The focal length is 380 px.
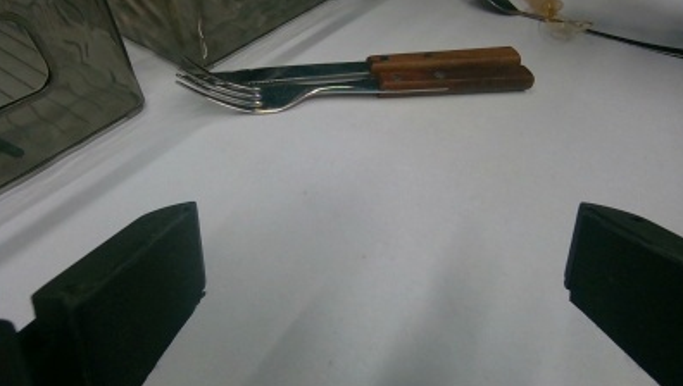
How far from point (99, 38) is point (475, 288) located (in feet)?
0.613

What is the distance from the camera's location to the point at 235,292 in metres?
0.139

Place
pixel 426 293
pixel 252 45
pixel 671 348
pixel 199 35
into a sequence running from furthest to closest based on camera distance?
pixel 252 45
pixel 199 35
pixel 426 293
pixel 671 348

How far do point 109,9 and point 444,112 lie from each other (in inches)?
6.67

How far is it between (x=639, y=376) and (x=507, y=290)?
51 mm

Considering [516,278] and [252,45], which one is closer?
[516,278]

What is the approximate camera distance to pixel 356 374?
0.124 m

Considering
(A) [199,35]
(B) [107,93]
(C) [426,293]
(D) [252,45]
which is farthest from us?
(D) [252,45]

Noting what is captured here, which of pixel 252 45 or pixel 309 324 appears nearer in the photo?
pixel 309 324

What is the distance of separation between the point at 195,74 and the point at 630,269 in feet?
0.647

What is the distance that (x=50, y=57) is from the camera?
0.147 metres

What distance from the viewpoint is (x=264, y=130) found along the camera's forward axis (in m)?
0.193

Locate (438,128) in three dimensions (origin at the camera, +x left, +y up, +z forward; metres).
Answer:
(-0.054, 0.036, 0.204)

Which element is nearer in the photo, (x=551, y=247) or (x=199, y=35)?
(x=551, y=247)

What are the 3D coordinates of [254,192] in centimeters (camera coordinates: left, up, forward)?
(3.9, 0.0, 16.8)

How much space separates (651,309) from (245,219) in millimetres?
134

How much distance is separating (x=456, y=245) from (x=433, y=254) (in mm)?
11

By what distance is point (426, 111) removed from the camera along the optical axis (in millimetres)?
213

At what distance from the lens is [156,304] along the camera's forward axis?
7.0 cm

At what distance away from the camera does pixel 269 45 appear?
0.242m

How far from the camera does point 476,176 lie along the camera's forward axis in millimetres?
184

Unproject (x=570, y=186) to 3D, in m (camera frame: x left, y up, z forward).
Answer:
(-0.115, 0.003, 0.185)

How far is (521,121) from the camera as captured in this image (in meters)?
0.214
